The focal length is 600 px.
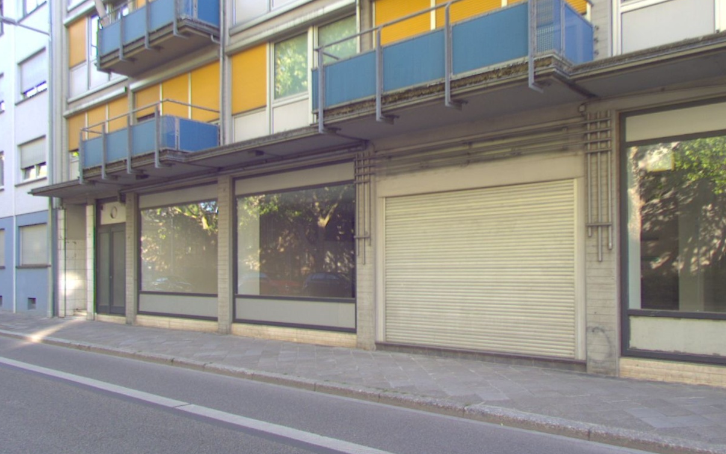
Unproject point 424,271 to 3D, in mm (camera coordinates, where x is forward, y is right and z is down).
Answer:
(9830, 998, 713)

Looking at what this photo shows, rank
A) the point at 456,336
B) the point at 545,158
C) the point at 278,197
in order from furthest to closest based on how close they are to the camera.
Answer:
1. the point at 278,197
2. the point at 456,336
3. the point at 545,158

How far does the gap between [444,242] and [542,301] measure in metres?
1.81

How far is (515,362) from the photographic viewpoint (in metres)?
8.64

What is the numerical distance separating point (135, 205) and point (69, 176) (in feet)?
13.6

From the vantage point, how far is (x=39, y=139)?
63.9 ft

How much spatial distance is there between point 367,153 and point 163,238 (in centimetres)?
804

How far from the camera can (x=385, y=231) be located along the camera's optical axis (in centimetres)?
1030

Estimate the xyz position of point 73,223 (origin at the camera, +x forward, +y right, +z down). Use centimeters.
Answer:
(1826, -895, -11)

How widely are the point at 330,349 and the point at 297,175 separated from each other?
3376 millimetres

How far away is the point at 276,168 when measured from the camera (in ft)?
39.7

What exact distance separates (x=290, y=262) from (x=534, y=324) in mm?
12181

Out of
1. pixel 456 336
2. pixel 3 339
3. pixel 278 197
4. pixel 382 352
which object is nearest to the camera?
pixel 456 336

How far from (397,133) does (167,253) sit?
28.8ft

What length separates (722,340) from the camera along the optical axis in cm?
715

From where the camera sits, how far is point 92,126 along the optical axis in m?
17.3

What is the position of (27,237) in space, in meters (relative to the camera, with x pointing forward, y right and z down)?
(20.12, -11.49, 0.35)

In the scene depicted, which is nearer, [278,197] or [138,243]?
[278,197]

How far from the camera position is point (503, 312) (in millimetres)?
8890

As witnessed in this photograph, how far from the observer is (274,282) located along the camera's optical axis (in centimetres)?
1918

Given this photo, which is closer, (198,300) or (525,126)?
(525,126)

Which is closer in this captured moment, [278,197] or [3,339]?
[278,197]

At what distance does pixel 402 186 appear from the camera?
399 inches
